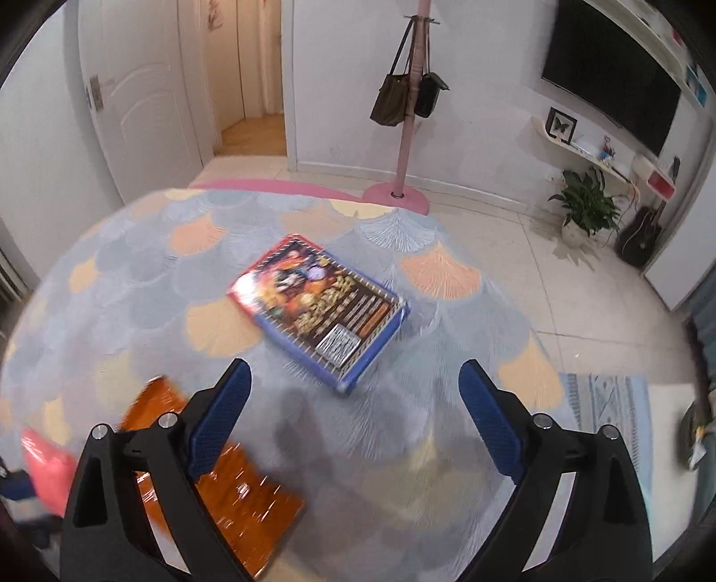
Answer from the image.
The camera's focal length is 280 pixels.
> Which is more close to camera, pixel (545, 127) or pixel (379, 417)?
Pixel (379, 417).
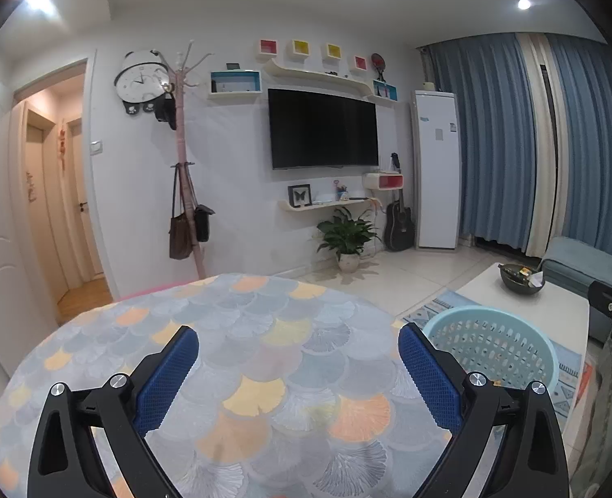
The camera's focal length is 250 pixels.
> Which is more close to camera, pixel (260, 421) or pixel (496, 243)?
Pixel (260, 421).
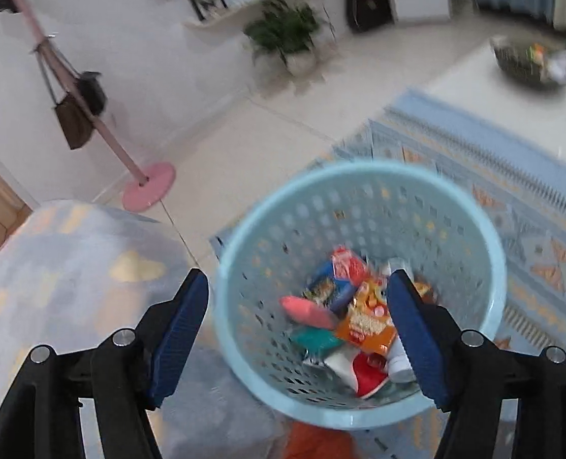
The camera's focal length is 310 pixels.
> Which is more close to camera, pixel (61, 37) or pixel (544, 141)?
Pixel (544, 141).
